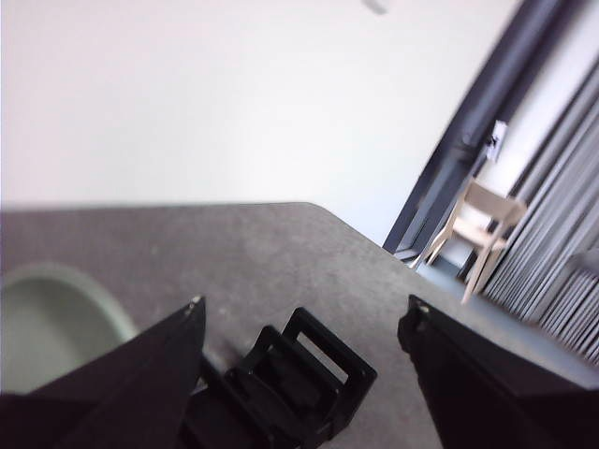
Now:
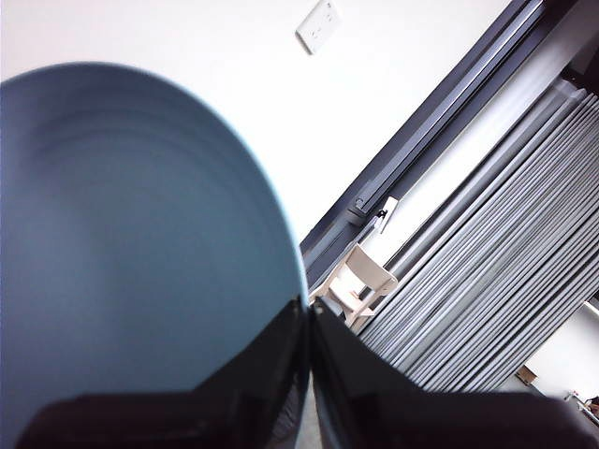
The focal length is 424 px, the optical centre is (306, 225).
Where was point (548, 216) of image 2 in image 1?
out of view
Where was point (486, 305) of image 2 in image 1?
out of view
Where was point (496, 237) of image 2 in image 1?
out of view
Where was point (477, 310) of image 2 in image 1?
out of view
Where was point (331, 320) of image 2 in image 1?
on the gripper
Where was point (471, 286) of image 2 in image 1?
out of view
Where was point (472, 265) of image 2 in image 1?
out of view
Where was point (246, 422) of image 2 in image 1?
on the gripper
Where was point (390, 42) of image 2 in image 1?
out of view
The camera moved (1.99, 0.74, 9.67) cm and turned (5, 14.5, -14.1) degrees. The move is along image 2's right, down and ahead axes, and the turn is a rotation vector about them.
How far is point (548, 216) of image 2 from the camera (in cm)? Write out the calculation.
In image 1: out of view, so can't triangulate
Estimated depth ≈ 304.7 cm
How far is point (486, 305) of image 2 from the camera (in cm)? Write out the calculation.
In image 1: out of view, so can't triangulate
Estimated depth ≈ 322.1 cm
